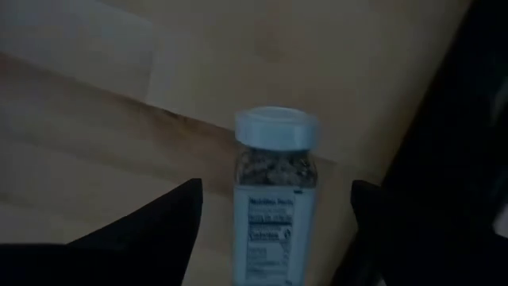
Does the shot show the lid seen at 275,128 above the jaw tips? Yes.
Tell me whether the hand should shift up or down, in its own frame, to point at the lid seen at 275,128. Up.
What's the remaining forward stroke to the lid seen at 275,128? Approx. 1.1 cm.
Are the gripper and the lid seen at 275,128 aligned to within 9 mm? No
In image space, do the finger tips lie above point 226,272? Yes.
